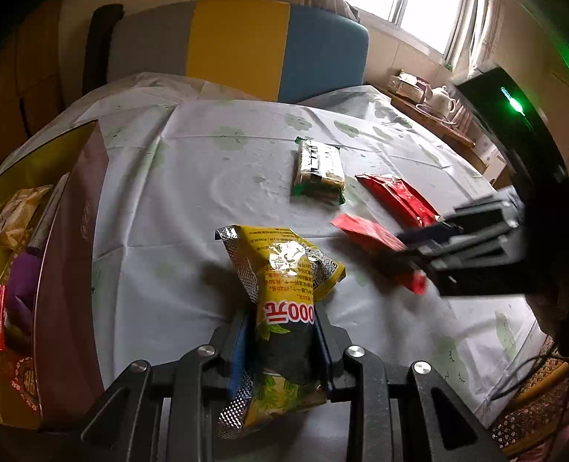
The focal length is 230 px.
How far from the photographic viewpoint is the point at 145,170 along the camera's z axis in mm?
190

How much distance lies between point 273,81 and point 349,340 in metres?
0.958

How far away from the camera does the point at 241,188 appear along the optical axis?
0.644ft

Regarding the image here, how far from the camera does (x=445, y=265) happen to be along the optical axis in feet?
0.286

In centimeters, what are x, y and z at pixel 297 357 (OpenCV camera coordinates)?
(0.5, 5.0, 8.0)

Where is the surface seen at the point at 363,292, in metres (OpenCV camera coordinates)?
(0.056, 0.043, 0.149)

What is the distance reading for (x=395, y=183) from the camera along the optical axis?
0.250 metres

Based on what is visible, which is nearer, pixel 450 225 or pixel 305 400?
pixel 305 400

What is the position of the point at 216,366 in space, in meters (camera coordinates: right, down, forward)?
(-0.024, 0.047, 0.067)

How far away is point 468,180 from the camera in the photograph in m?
0.399

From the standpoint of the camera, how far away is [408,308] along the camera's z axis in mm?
146

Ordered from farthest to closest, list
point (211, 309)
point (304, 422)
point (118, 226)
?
point (118, 226)
point (211, 309)
point (304, 422)

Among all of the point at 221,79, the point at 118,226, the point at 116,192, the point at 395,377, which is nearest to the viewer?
the point at 395,377

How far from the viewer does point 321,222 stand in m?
0.189

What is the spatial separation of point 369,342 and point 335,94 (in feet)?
3.173

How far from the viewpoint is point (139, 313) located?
10.4cm

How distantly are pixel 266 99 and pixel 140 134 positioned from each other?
71.9 centimetres

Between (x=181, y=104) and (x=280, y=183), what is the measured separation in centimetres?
27.4

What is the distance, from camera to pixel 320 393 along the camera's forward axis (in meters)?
0.074

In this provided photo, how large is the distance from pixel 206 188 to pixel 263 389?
16.3cm

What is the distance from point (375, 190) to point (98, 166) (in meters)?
0.297

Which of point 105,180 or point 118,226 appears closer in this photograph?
point 118,226

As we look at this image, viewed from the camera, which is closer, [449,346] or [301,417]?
[301,417]
